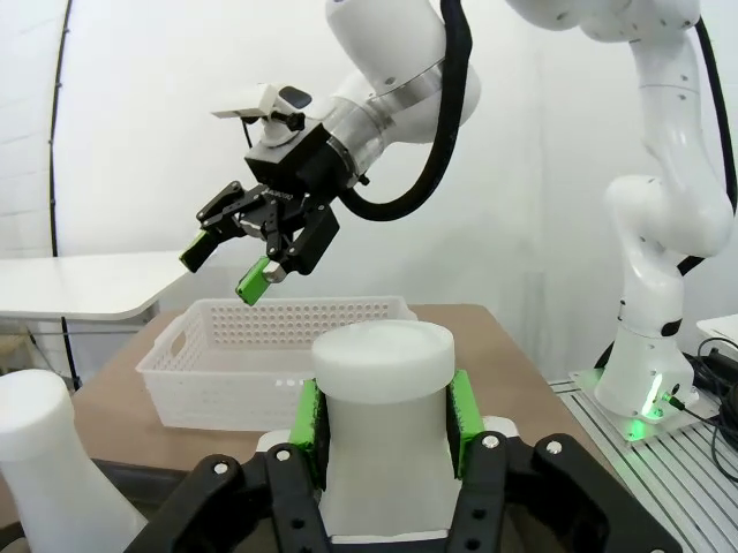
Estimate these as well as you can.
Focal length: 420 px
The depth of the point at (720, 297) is 115.8 cm.
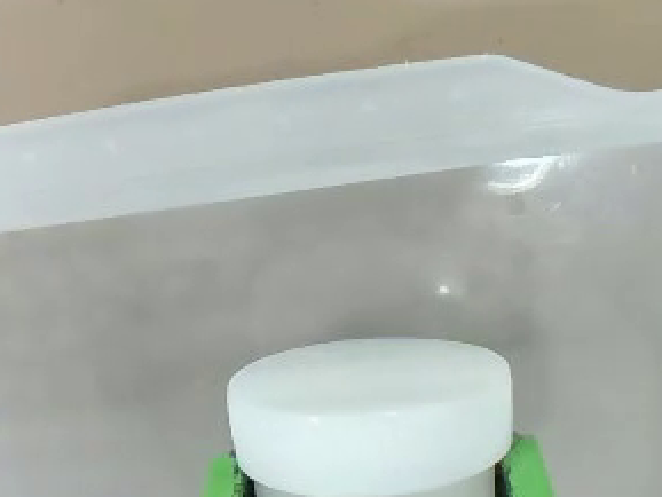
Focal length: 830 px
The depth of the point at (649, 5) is 15.8 cm.
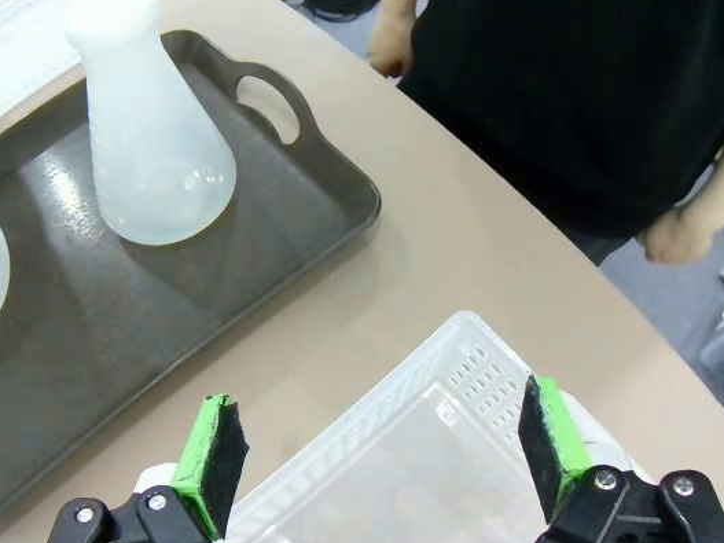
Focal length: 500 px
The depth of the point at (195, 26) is 45.6 cm.
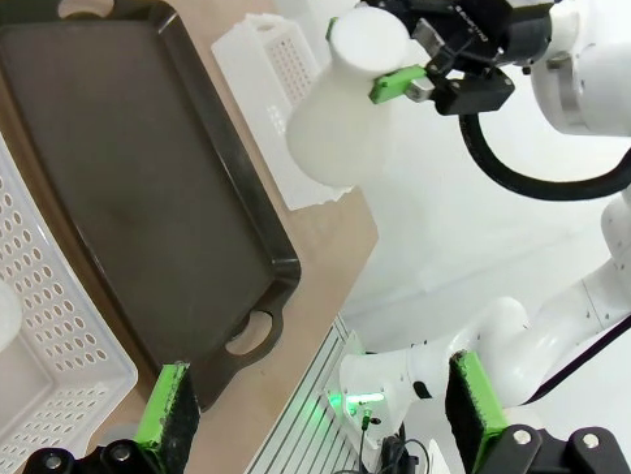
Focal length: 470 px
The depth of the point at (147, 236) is 41.2 cm.
